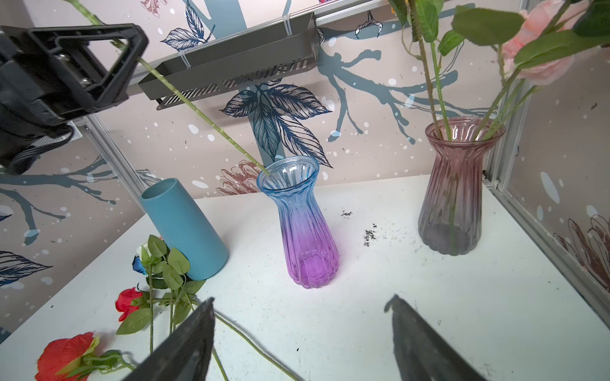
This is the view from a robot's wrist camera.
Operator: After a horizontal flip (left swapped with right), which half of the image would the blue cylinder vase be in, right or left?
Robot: right
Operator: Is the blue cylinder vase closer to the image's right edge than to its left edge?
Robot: no
